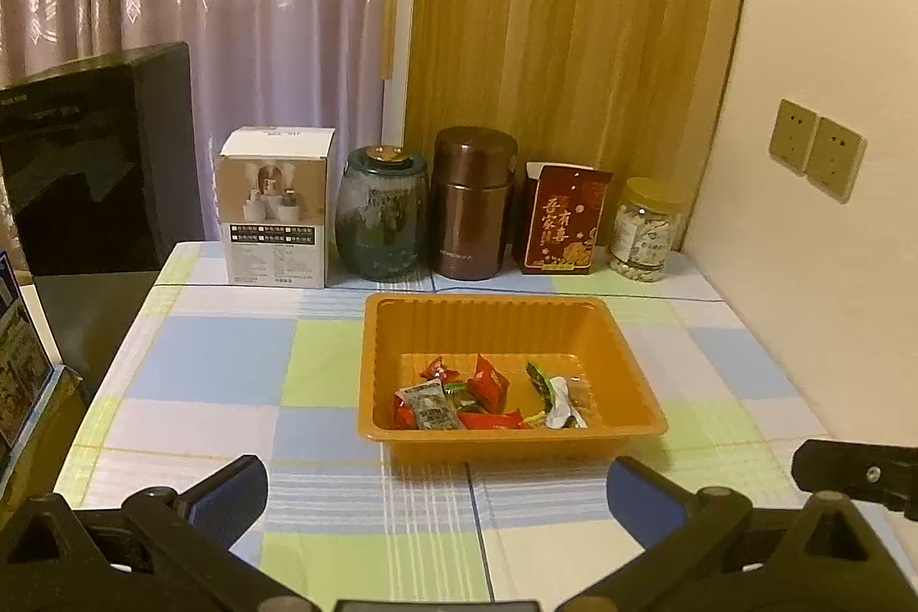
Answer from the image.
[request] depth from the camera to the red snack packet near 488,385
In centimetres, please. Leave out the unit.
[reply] 51.2
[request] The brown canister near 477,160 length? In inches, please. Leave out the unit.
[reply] 8.2
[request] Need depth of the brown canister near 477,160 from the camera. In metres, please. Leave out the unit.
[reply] 0.632
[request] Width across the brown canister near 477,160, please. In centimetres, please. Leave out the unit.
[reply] 9.9
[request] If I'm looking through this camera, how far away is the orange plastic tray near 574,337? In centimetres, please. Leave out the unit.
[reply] 59.7
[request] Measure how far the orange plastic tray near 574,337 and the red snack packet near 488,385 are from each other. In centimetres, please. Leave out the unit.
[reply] 14.6
